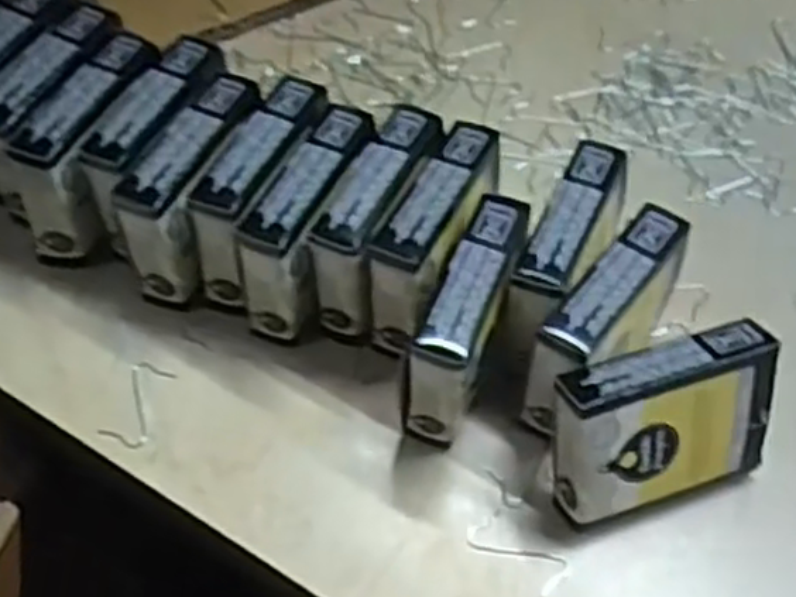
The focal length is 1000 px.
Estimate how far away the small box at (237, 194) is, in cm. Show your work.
Endpoints: (297, 78), (207, 300)
Real size: about 9.2 cm
Size in the image = sqrt((297 - 207)^2 + (300 - 78)^2) = 240 px
Depth = focal length * real size / size in the image = 1000 * 9.2 / 240 = 38.3 cm
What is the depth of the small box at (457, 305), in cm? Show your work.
Endpoints: (498, 195), (417, 439)
Real size: about 9.1 cm
Size in the image = sqrt((498 - 417)^2 + (439 - 195)^2) = 257 px
Depth = focal length * real size / size in the image = 1000 * 9.1 / 257 = 35.4 cm
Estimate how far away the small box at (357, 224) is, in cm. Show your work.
Endpoints: (405, 104), (322, 327)
Real size: about 9.0 cm
Size in the image = sqrt((405 - 322)^2 + (327 - 104)^2) = 238 px
Depth = focal length * real size / size in the image = 1000 * 9.0 / 238 = 37.8 cm
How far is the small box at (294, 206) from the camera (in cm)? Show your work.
Endpoints: (335, 104), (259, 335)
Real size: about 9.2 cm
Size in the image = sqrt((335 - 259)^2 + (335 - 104)^2) = 243 px
Depth = focal length * real size / size in the image = 1000 * 9.2 / 243 = 37.9 cm
